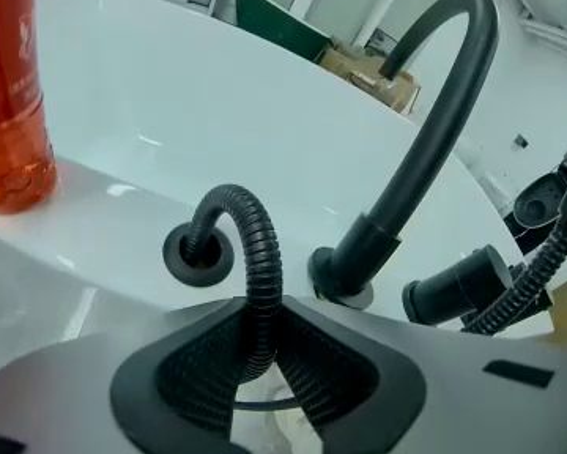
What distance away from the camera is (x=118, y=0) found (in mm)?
382

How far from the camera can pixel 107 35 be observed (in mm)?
431

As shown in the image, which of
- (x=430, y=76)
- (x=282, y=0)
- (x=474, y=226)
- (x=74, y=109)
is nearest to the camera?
(x=74, y=109)

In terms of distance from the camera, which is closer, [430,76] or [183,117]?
[183,117]

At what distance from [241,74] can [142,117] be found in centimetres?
35.4

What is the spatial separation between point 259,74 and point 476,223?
3.098 feet

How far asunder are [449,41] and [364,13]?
1.231 metres

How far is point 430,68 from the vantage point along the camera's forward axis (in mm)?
2544

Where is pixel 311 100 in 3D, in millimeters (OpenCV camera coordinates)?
(92, -386, 663)

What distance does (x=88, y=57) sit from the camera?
43.0cm

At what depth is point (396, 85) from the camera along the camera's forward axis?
5.609 ft

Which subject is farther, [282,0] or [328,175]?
[282,0]

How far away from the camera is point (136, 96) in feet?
1.908

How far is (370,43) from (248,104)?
3.198 metres

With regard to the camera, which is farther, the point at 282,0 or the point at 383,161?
the point at 282,0

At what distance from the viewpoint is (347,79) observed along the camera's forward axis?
1.662 metres

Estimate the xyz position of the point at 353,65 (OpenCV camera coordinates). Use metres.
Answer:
(0.654, -1.385, 1.756)

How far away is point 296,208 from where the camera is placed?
0.892m

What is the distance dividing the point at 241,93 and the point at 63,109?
0.523m

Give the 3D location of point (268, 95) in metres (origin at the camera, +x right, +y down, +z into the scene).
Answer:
(-0.040, -0.393, 0.639)

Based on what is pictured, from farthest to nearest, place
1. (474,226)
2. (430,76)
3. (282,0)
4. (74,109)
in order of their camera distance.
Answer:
(430,76) > (282,0) > (474,226) > (74,109)

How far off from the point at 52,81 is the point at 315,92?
74.5 centimetres

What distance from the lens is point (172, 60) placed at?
0.532 meters
